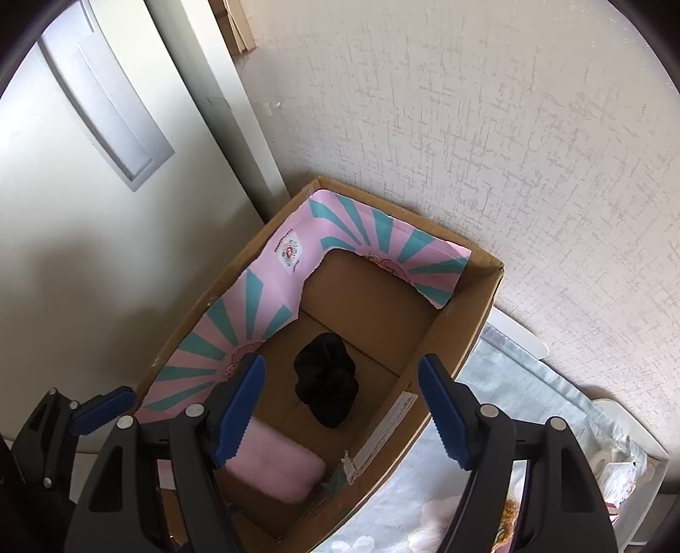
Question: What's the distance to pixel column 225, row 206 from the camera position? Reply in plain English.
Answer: It's roughly 9.0 in from the lens.

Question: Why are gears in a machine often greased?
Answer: Grease reduces friction and wear between the moving teeth.

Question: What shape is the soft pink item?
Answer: It is a rounded, elongated bundle.

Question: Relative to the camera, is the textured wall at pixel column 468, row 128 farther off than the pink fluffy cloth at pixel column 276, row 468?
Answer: nope

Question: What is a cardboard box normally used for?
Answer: Storing or shipping things

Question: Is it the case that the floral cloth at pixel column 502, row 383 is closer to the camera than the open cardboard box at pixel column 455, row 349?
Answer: nope

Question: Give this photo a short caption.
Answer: Gripper above an open cardboard box

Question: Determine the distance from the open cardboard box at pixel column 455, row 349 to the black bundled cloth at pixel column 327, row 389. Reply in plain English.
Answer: Estimated: 4.2 in.

